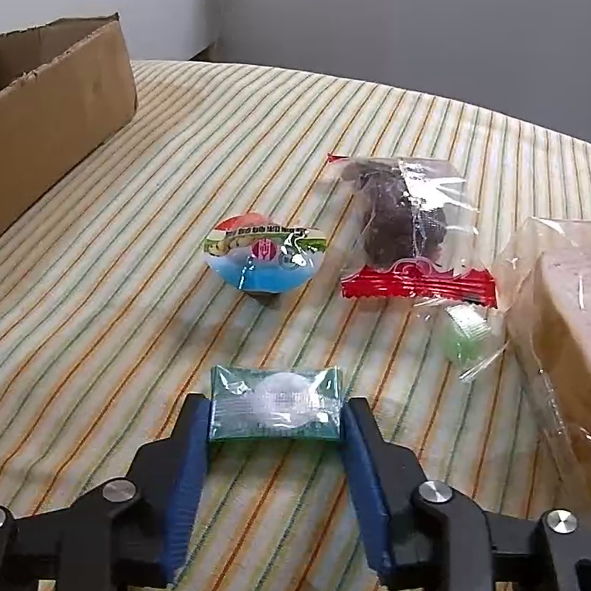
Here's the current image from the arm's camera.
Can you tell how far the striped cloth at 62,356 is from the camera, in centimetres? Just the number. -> 13.5
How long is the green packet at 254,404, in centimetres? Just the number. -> 3.4
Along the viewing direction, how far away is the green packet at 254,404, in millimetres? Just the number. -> 112
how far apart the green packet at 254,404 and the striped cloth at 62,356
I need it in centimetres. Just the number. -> 7.1
